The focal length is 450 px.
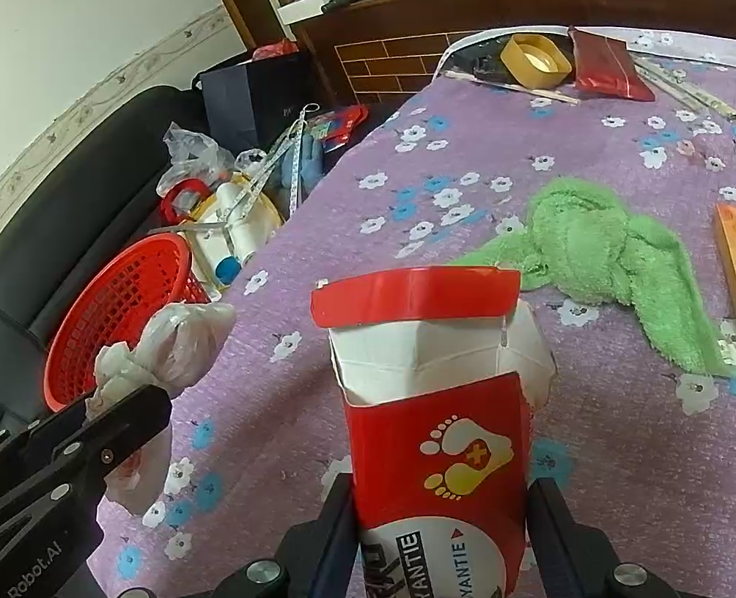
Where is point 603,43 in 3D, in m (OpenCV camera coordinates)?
(0.270, -0.334, 0.440)

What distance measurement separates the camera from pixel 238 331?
334 mm

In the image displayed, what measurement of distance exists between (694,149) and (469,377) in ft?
1.107

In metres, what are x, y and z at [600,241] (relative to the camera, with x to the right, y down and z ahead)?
(0.115, -0.032, 0.204)

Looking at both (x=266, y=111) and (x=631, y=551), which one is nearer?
(x=631, y=551)

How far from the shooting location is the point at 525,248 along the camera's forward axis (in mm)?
265

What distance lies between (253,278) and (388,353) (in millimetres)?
287

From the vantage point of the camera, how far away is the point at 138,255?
1.498 ft

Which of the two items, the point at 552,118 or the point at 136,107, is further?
the point at 136,107

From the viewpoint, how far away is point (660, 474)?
6.28 inches

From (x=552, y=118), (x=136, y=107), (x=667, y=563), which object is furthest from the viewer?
(x=136, y=107)

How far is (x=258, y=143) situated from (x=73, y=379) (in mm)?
926

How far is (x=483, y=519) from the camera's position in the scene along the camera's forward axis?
99 mm

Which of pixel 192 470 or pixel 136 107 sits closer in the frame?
pixel 192 470

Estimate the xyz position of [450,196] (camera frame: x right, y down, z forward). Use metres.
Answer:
(0.064, -0.084, 0.354)

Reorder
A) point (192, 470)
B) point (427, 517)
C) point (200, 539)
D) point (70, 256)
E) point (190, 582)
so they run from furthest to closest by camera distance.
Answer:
point (70, 256), point (192, 470), point (200, 539), point (190, 582), point (427, 517)

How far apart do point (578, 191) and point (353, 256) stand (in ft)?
0.577

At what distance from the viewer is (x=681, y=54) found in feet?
1.442

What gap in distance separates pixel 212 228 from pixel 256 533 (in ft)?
2.827

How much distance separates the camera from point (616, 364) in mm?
205

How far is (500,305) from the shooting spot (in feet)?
0.339

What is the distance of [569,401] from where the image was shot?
20.3 centimetres

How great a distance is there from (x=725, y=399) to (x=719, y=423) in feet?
0.050
